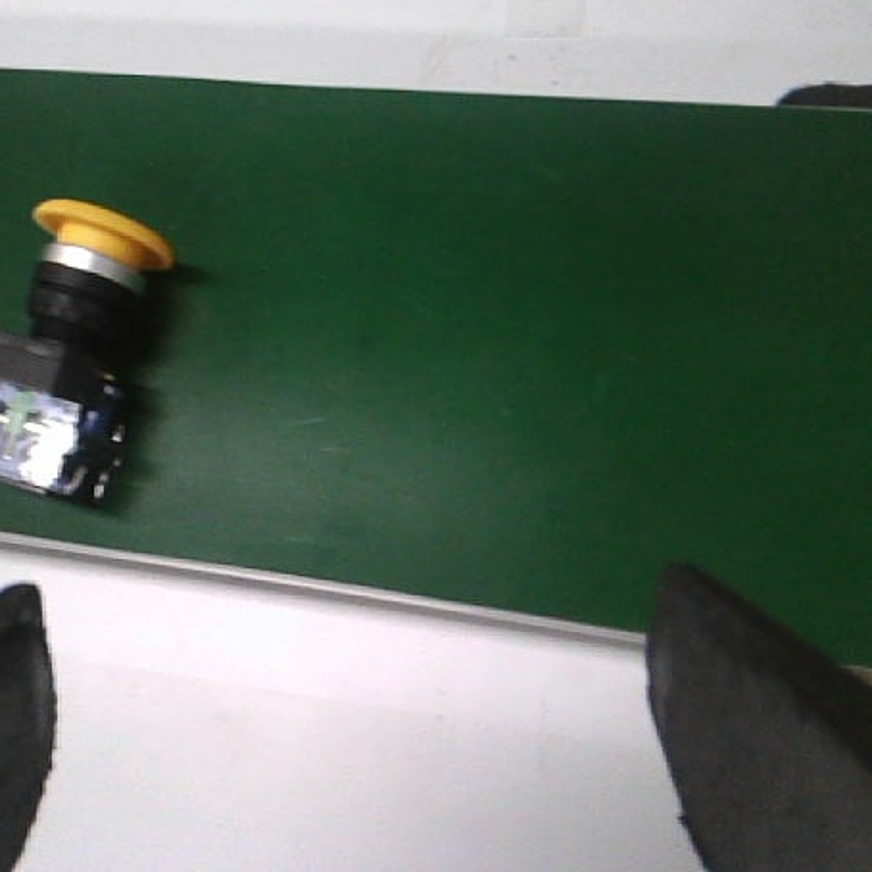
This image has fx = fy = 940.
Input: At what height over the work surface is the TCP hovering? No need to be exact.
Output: Approx. 199 mm
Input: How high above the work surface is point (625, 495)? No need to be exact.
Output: Approx. 67 mm
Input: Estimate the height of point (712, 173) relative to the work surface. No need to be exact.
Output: Approx. 66 mm
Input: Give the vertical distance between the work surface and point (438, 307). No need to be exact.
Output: Approx. 66 mm
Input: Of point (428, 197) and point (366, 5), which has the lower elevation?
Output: Point (366, 5)
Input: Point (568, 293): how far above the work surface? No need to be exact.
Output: Approx. 66 mm
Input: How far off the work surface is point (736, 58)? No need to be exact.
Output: Approx. 0 mm
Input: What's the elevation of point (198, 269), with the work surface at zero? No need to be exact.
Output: Approx. 65 mm
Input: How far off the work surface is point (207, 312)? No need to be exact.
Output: Approx. 65 mm
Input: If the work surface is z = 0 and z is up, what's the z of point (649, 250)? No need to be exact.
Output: Approx. 66 mm
